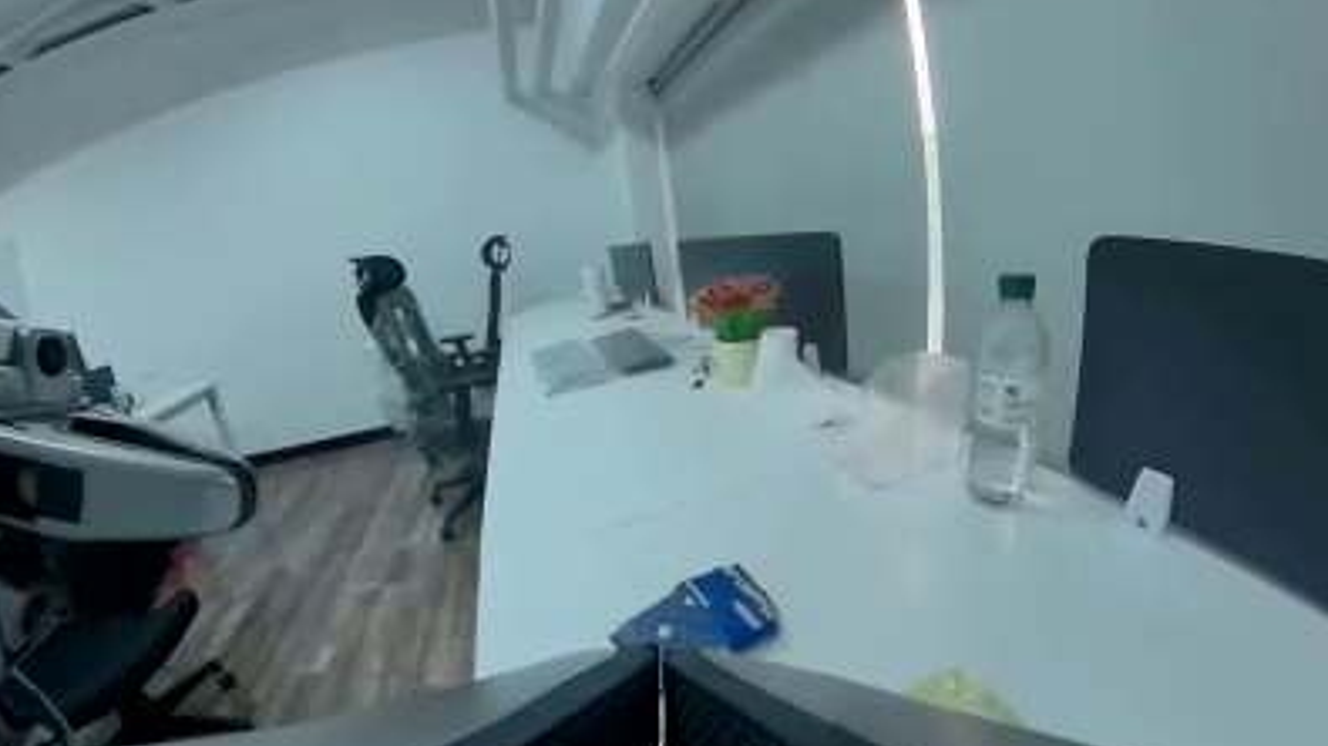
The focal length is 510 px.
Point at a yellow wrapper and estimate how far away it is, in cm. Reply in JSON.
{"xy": [963, 697], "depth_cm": 25.8}
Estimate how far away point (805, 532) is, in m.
0.460
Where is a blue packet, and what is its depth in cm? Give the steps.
Location: (697, 613)
Endpoints: (634, 616), (775, 604)
Apparent span = √((775 - 634)² + (616 - 604)²) = 142 px
True span ≈ 10.7 cm
Depth = focal length · true span / apparent span = 510 · 10.7 / 142 = 38.4 cm
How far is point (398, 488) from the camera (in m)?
2.471
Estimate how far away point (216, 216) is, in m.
2.495
